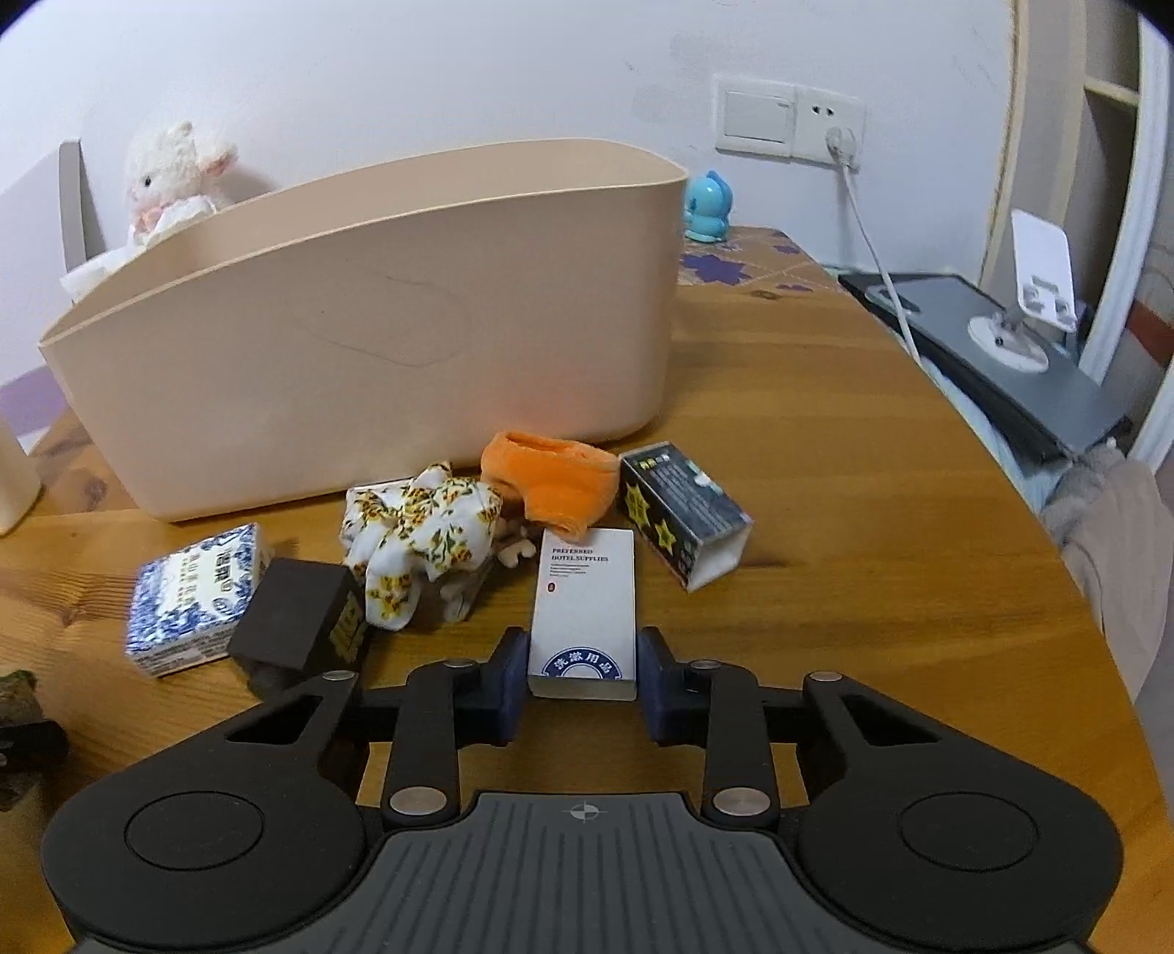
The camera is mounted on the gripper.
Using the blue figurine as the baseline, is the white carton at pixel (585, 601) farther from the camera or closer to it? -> closer
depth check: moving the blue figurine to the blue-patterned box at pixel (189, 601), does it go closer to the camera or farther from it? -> closer
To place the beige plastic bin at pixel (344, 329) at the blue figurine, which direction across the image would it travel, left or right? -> right
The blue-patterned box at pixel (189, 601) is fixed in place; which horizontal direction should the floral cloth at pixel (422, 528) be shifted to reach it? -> left
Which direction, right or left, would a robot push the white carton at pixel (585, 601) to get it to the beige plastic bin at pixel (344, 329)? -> left
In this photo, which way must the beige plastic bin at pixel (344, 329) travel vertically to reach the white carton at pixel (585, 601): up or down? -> down
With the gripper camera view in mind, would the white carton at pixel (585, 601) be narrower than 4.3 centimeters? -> yes
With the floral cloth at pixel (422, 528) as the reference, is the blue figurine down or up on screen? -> up
